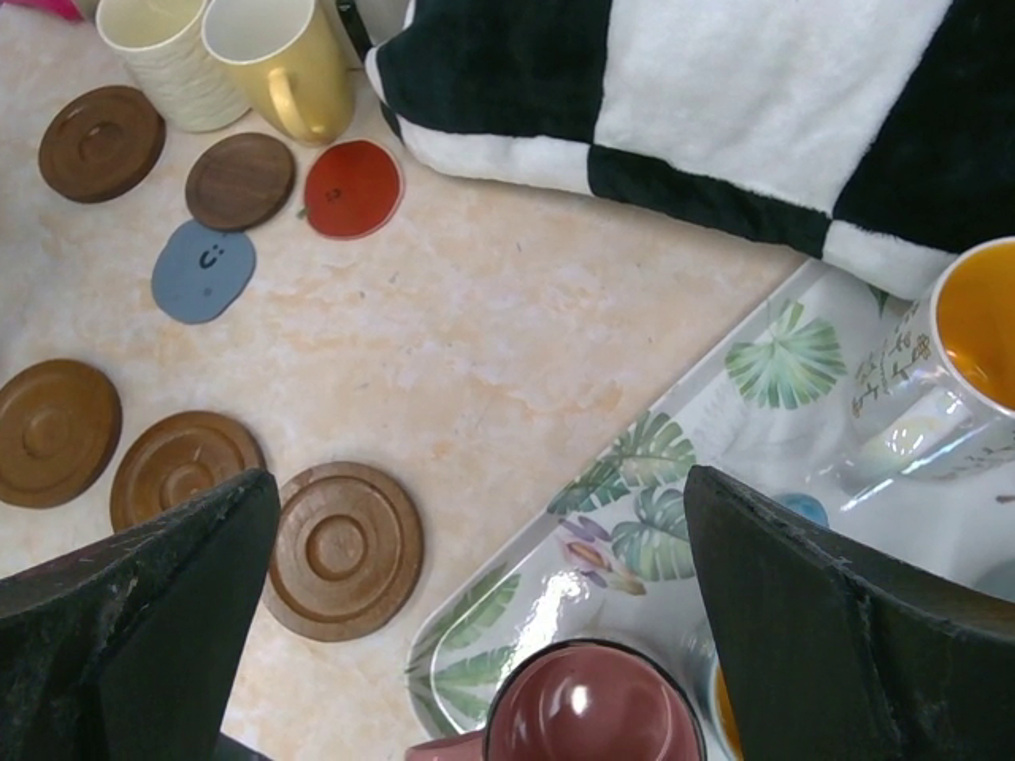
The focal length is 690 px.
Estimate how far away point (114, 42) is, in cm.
49.4
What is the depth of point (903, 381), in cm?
32.2
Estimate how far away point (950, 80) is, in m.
0.30
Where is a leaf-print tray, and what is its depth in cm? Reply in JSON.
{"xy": [593, 569], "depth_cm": 40.0}
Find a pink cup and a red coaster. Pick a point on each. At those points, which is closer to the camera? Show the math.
Pink cup: pixel (589, 701), depth ~ 28.0 cm
Red coaster: pixel (356, 183), depth ~ 51.7 cm
Compare the depths: 28.0 < 51.7
Answer: pink cup
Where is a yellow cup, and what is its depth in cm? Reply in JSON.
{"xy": [271, 40], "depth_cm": 47.2}
